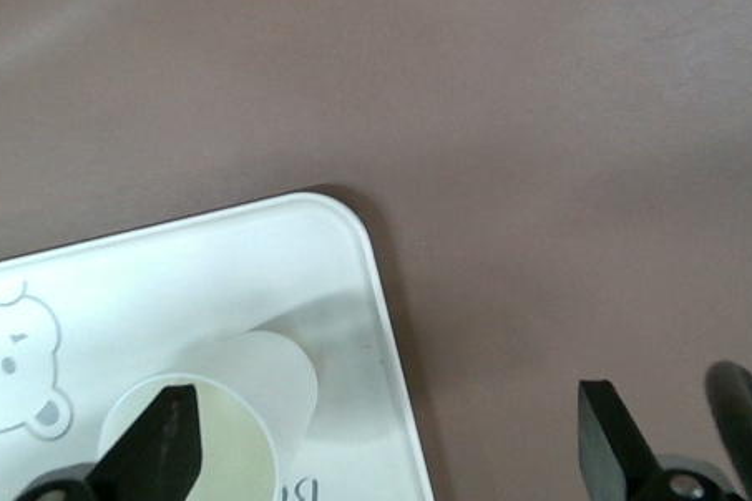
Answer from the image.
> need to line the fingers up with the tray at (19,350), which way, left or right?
Compared with the jaws, the tray at (19,350) is off to the left.
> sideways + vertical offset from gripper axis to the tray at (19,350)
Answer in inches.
Aligning the claw with the tray at (19,350) in the gripper's own frame takes 8.5 in to the left and 2.7 in down.
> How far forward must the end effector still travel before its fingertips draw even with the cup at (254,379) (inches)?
Looking down the gripper's axis, the fingertips are behind the cup at (254,379) by 4.0 in.
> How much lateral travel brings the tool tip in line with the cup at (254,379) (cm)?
Seen from the wrist camera, the cup at (254,379) is offset from the fingertips by 6.2 cm to the left.
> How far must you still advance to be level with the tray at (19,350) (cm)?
The gripper's remaining advance to be level with the tray at (19,350) is 18.4 cm.
